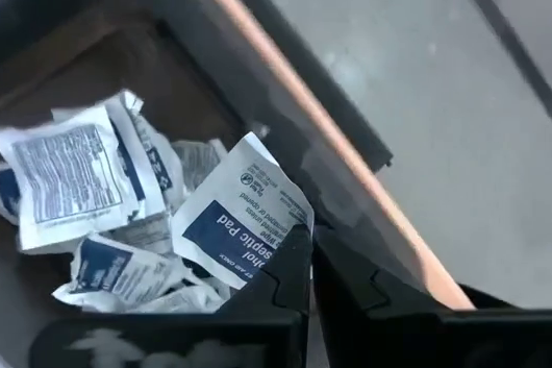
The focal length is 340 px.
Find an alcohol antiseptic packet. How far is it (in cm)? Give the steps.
Pixel: (79, 202)
Opposite edges: (51, 123), (83, 236)
Span in pixels = √((83 - 51)² + (236 - 123)²) = 117 px
Physical span ≈ 4.6 cm
Depth = focal length × physical span / span in pixels = 340 × 4.6 / 117 = 13.4 cm
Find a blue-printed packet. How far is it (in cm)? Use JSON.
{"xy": [239, 232], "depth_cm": 16.7}
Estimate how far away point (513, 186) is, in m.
1.036
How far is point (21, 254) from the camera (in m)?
0.169
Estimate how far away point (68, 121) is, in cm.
13.2
